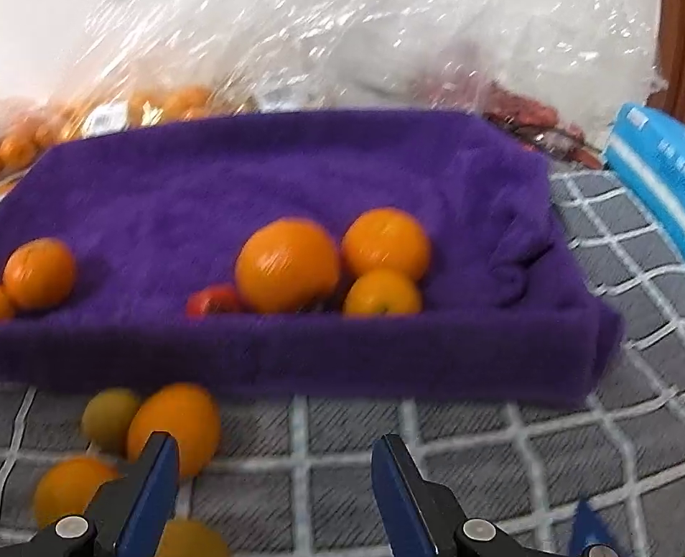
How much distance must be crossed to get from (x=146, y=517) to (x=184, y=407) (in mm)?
68

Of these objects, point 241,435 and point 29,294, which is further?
point 29,294

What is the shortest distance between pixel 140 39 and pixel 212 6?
7.1 cm

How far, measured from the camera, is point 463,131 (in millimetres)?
295

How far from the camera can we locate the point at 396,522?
0.285 ft

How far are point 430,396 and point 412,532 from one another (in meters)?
0.09

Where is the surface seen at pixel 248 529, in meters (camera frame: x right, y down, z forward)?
(-0.030, 0.084, 0.130)

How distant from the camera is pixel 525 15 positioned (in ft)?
1.30

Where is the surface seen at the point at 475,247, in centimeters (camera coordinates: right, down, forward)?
(7.3, -1.8, 23.5)

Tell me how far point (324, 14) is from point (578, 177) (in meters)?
0.22

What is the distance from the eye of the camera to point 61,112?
363mm

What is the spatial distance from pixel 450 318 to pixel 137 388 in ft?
0.41

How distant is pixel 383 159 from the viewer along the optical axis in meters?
0.31

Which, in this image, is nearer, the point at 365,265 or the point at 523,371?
the point at 523,371

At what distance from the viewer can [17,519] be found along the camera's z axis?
118mm

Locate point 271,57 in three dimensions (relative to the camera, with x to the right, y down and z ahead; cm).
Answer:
(-5.1, -17.9, 32.1)

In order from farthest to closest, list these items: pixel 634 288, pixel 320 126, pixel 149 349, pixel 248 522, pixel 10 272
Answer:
pixel 320 126 > pixel 634 288 > pixel 10 272 > pixel 149 349 > pixel 248 522

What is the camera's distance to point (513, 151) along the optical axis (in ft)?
0.76

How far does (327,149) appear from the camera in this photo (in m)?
0.31

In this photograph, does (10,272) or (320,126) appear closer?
(10,272)

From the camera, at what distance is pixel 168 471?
93mm

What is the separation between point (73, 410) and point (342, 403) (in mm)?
117

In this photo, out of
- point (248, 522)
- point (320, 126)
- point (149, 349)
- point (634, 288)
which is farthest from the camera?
point (320, 126)
